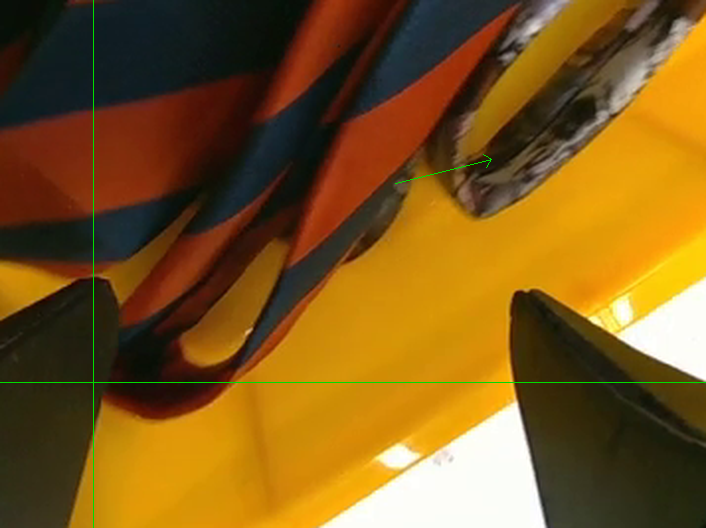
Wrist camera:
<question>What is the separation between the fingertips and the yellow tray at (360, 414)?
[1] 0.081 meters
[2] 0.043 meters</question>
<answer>2</answer>
